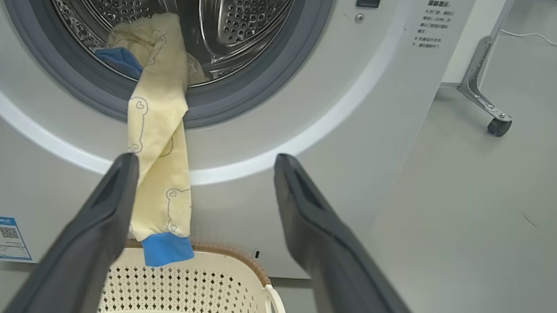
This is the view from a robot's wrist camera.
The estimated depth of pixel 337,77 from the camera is 40.1 centimetres.
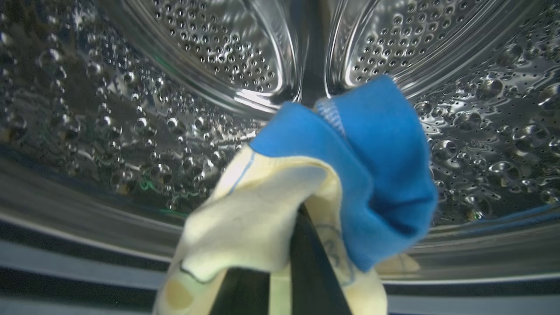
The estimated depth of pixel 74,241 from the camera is 12.5 centimetres.
